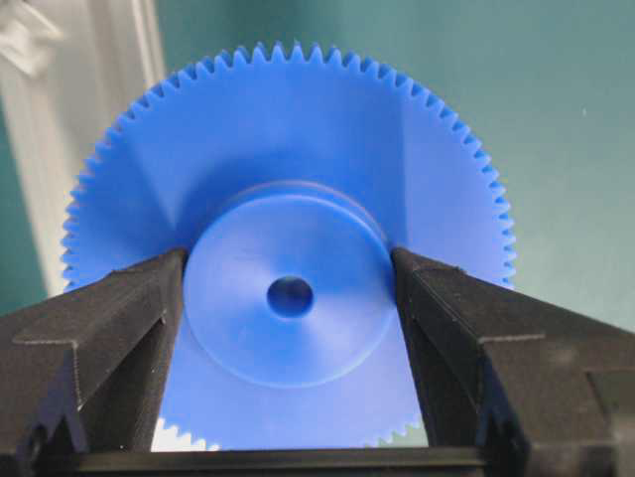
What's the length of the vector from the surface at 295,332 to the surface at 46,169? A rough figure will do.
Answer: 181 mm
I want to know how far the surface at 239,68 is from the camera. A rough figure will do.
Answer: 157 mm
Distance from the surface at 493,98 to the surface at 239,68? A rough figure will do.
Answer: 161 mm
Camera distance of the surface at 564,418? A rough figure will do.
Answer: 83 mm
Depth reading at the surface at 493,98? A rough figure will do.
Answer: 282 mm
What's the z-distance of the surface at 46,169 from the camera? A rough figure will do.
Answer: 292 mm
